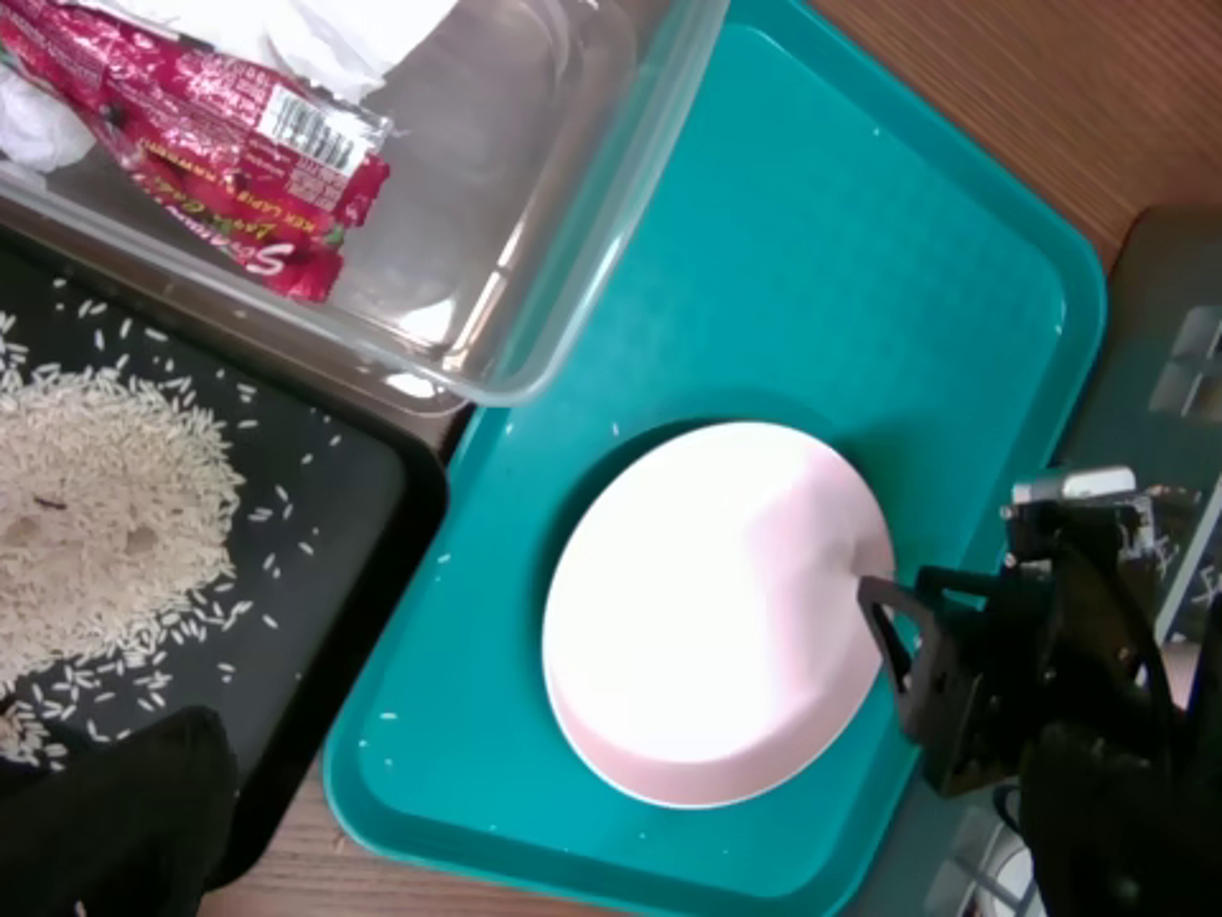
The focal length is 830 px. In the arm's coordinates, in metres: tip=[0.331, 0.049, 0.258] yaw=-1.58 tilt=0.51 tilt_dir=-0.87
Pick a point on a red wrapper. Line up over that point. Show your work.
Red wrapper: at (222, 128)
Where the gripper would land: (377, 463)
Offset right in the image ~ -0.049 m
Offset up in the image ~ 0.117 m
Image right, in the arm's axes = (cos(yaw), sin(yaw)) = (cos(-1.58), sin(-1.58)) = (-0.009, -1.000)
Image up, in the arm's axes = (-sin(yaw), cos(yaw)) = (1.000, -0.009)
Move = offset right * image right + offset up * image up = -0.049 * (-0.009, -1.000) + 0.117 * (1.000, -0.009) = (0.117, 0.048) m
Goal = tip + move = (0.331, 0.049) + (0.117, 0.048) = (0.448, 0.097) m
Distance to move = sqrt(0.117**2 + 0.048**2) = 0.126 m
Lined up to begin with (within 0.02 m)? 0.126 >= 0.02, so no
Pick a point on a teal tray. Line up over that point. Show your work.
Teal tray: at (933, 281)
Where the gripper would land: (377, 463)
Offset right in the image ~ 0.279 m
Offset up in the image ~ 0.085 m
Image right, in the arm's axes = (cos(yaw), sin(yaw)) = (cos(-1.58), sin(-1.58)) = (-0.009, -1.000)
Image up, in the arm's axes = (-sin(yaw), cos(yaw)) = (1.000, -0.009)
Move = offset right * image right + offset up * image up = 0.279 * (-0.009, -1.000) + 0.085 * (1.000, -0.009) = (0.082, -0.280) m
Goal = tip + move = (0.331, 0.049) + (0.082, -0.280) = (0.413, -0.231) m
Distance to move = sqrt(0.082**2 + (-0.280)**2) = 0.292 m
Lined up to begin with (within 0.02 m)? 0.292 >= 0.02, so no
